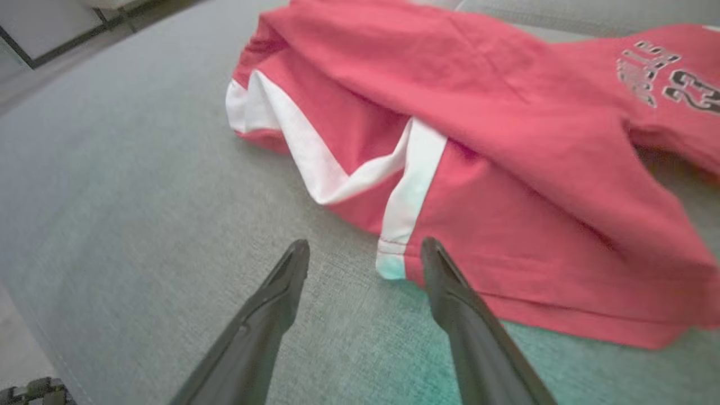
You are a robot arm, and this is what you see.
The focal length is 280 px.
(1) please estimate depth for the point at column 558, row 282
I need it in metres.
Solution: Approximately 0.116 meters.
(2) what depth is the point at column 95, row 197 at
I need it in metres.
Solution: 0.205 meters, roughly.
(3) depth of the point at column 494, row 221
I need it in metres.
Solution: I'd estimate 0.122 meters.
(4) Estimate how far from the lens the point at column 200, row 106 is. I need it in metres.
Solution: Somewhere near 0.247 meters.
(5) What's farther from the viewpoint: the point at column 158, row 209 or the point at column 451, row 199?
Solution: The point at column 158, row 209 lies farther out.
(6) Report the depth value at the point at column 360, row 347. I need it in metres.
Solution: Depth: 0.126 meters.
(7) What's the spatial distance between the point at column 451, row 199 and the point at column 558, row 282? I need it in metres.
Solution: Just about 0.057 meters.
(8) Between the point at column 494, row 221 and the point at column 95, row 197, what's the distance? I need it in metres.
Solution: About 0.275 meters, straight-line.
